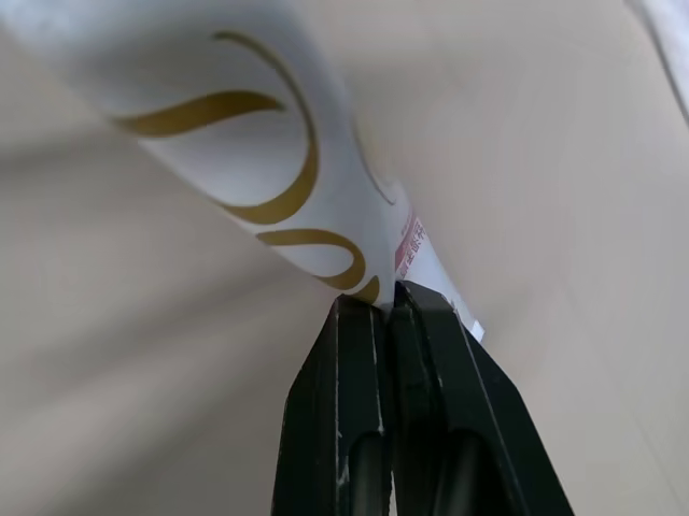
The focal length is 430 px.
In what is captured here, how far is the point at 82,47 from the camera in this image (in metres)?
0.066

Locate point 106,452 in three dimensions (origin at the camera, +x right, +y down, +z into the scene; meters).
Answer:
(-0.058, 0.048, 0.104)

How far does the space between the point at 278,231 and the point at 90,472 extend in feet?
0.275

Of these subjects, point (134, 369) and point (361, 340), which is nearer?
point (361, 340)

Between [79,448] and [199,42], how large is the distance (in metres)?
0.097

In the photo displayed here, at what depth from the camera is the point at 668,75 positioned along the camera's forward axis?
0.994 ft

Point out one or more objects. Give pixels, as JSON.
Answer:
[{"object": "tube", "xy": [252, 162]}]

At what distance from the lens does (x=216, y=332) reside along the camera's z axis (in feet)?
0.395

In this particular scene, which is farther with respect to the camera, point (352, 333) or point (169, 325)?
point (169, 325)

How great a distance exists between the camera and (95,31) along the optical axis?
64mm

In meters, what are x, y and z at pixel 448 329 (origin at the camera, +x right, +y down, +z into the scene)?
(0.018, 0.012, 0.069)

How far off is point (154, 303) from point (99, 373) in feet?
0.072

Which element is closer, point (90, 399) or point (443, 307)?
point (443, 307)

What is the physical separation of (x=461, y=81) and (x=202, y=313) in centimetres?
16.3

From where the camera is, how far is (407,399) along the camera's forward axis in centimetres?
6.3

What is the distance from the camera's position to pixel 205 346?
4.69 inches

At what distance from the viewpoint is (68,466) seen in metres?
0.100

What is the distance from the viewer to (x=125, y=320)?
0.113 metres
